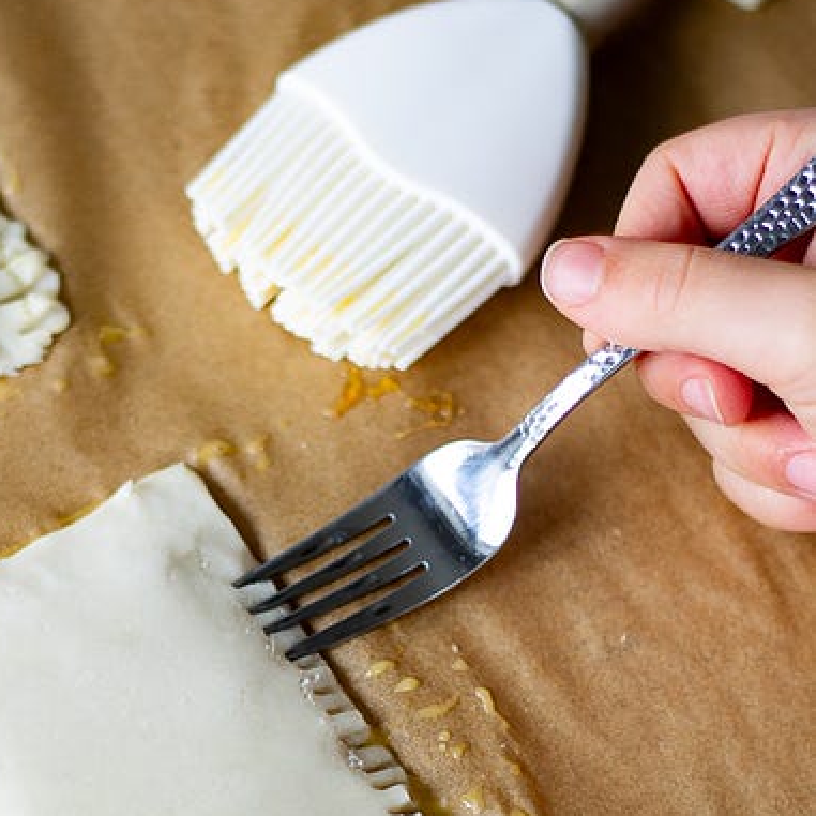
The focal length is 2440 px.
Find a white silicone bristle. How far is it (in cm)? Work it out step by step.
Position in the image: (343, 238)
Edges: (215, 157), (463, 315)
Size in pixels = sqrt((463 - 215)**2 + (315 - 157)**2) = 294 px
Physical size ~ 5.7 cm
Distance = focal length * physical size / size in pixels = 2440 * 5.7 / 294 = 47.3 cm
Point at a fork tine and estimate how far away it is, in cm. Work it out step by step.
Position in the image: (335, 568)
Edges: (249, 613), (401, 534)
Size in pixels = sqrt((401 - 249)**2 + (613 - 534)**2) = 171 px
Physical size ~ 3.1 cm
Distance = focal length * physical size / size in pixels = 2440 * 3.1 / 171 = 44.2 cm
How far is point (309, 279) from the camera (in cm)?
47.0
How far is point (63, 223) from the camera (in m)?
0.484
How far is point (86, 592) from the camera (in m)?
0.439
